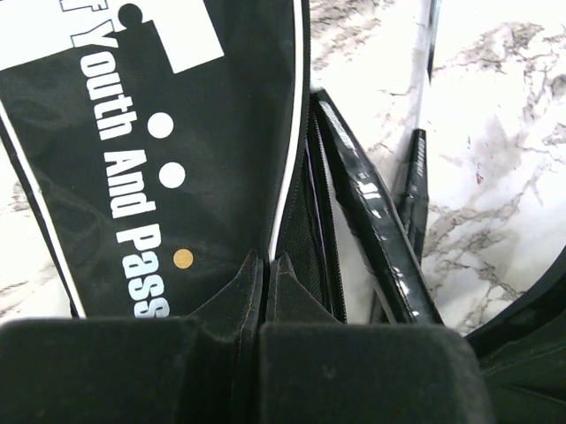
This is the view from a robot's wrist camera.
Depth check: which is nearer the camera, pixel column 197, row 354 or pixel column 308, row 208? Pixel column 197, row 354
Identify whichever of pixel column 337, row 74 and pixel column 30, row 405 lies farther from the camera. Pixel column 337, row 74
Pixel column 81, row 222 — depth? 6.5 inches
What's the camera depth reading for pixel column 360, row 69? 9.4 inches
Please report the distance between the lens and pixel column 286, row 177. 5.4 inches
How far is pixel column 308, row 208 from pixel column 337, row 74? 3.8 inches
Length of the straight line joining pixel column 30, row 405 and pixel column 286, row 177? 4.5 inches
